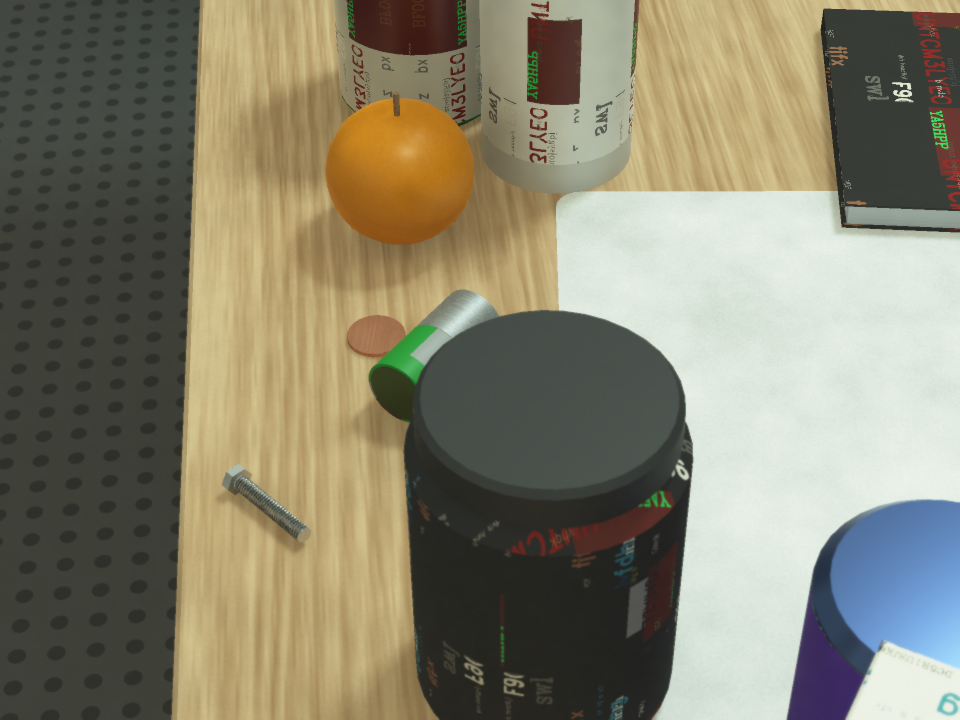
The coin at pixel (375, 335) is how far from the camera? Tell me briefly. It's roughly 0.671 meters from the lens.
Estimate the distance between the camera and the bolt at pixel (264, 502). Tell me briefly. The camera is 0.601 meters from the bolt at pixel (264, 502).
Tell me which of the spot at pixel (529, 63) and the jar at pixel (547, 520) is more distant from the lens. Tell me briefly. I think the spot at pixel (529, 63).
